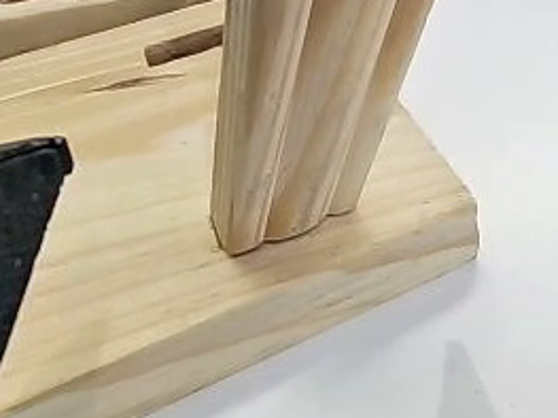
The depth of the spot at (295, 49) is 12.2 centimeters.
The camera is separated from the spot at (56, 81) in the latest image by 23.6 centimeters.
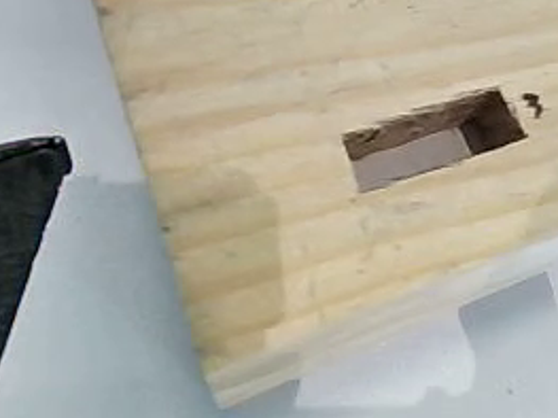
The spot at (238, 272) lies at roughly 11.7 centimeters from the camera.
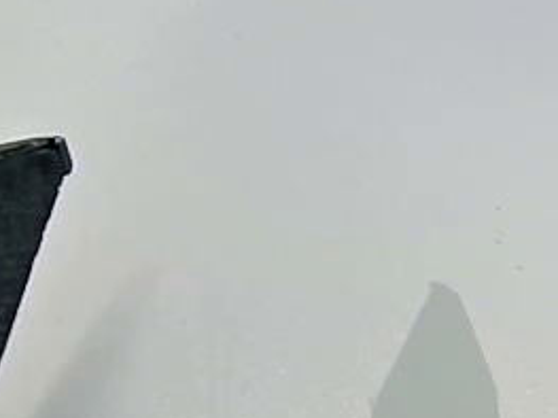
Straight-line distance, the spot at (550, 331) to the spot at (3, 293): 10.5 centimeters.
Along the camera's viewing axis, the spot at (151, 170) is 13.9 centimeters out.
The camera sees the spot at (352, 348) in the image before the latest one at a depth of 12.7 centimeters.
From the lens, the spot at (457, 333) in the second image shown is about 13.2 centimeters away.
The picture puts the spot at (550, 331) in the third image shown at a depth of 13.6 centimeters.
